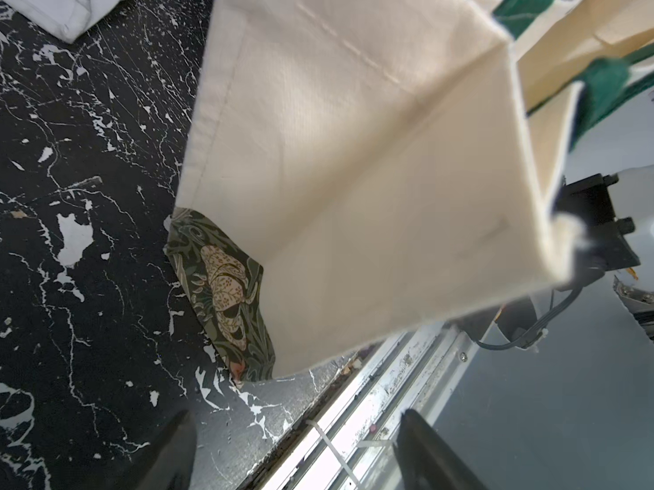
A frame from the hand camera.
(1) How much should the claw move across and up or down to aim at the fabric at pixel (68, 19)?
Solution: left 21.5 centimeters and up 15.0 centimeters
